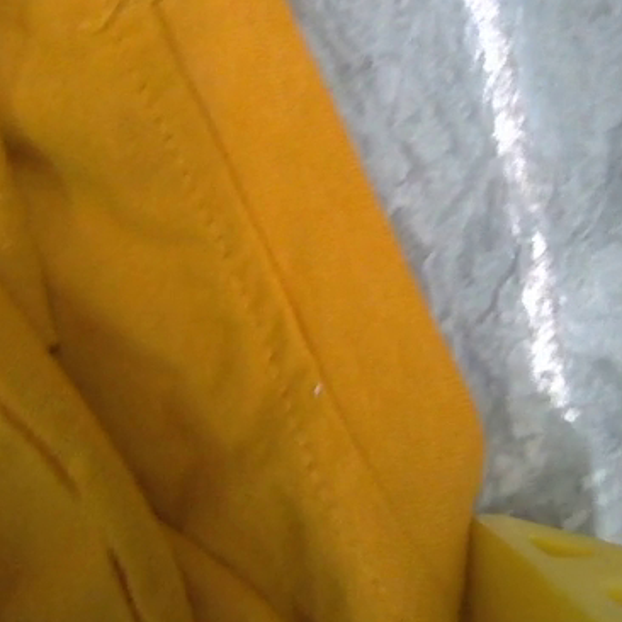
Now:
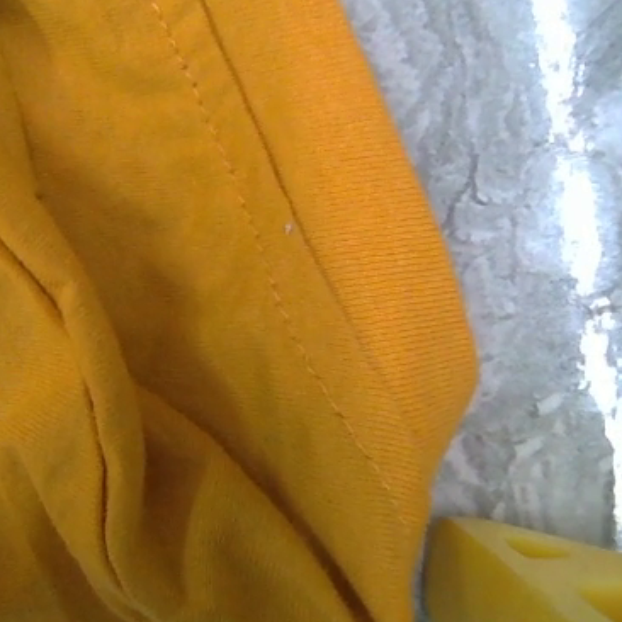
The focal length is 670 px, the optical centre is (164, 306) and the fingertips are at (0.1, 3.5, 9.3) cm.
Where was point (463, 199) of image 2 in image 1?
[506, 284]
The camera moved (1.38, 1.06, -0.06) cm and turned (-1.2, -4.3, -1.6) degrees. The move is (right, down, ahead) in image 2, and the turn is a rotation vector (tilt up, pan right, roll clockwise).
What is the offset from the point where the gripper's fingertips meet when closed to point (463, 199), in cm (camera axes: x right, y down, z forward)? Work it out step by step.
Match in image 1: (506, 284)
Lens distortion: small
With the camera's turn undone = (506, 284) rotated by (1.2, 4.3, 1.6) degrees = (573, 279)
Shift in x = 573 - 463 = 110 px
Pixels from centre = 573 - 164 = 409 px
Depth = (focal length × move right - pixels from centre × move ahead) / shift = (670 × 1.38 - 409 × (-0.06)) / 110 = (924.6 - (-24.54)) / 110 = 949.14 / 110 = 8.6 cm
Right of the camera = (x - centre x) × depth / focal length = (463 - 164) × 8.6 / 670 = 3.8 cm
Down from the camera = (y - centre y) × depth / focal length = (199 - 306) × 8.6 / 670 = -1.4 cm
Offset = (right, down, depth) - fingertips = (3.8, -1.4, 8.6) - (0.1, 3.5, 9.3) = (3.7, -4.9, -0.7) cm
Between the fingers? no
